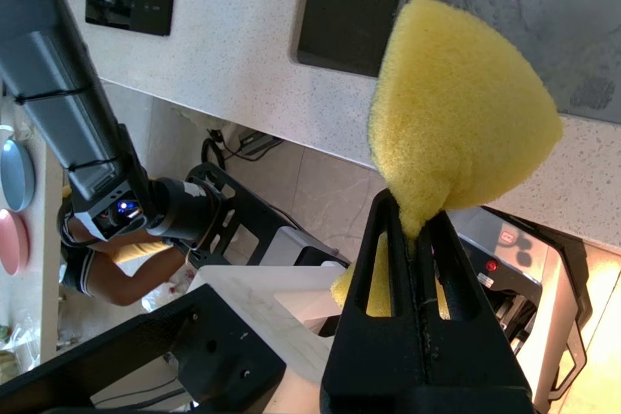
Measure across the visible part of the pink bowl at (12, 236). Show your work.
Actual size ≈ 19.1 cm
Edges: (10, 211), (16, 274)
Apparent size = √((16 - 10)² + (274 - 211)²) = 63 px
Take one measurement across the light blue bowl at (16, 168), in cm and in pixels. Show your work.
Actual size ≈ 19.5 cm
Edges: (12, 139), (23, 210)
Apparent size = √((23 - 12)² + (210 - 139)²) = 72 px
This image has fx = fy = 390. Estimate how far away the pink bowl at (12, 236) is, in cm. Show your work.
Depth = focal length × actual size / apparent size = 390 × 19.1 / 63 = 118.2 cm
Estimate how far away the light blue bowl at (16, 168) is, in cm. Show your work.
Depth = focal length × actual size / apparent size = 390 × 19.5 / 72 = 105.6 cm
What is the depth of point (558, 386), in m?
0.99
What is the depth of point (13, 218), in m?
1.09
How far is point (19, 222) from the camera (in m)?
1.10
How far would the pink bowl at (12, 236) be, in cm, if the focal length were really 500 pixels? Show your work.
Depth = focal length × actual size / apparent size = 500 × 19.1 / 63 = 151.6 cm
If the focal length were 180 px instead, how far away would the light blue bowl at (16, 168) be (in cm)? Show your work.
Depth = focal length × actual size / apparent size = 180 × 19.5 / 72 = 48.8 cm
